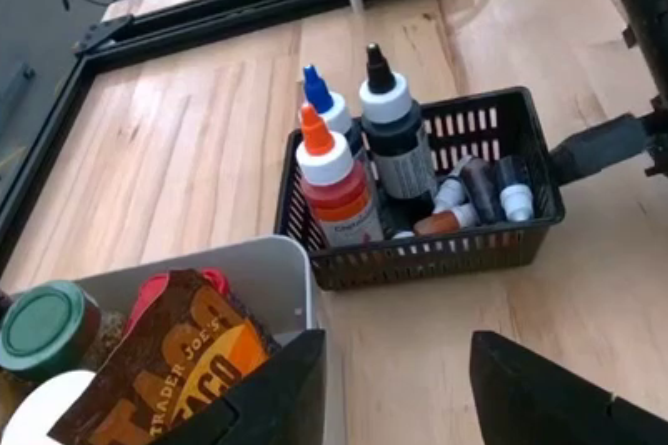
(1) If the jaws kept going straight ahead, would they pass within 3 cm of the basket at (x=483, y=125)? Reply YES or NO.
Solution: NO
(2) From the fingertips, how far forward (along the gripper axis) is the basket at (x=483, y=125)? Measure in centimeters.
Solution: 25 cm
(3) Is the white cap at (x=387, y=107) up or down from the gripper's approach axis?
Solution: up
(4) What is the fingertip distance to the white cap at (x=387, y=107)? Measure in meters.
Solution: 0.20 m
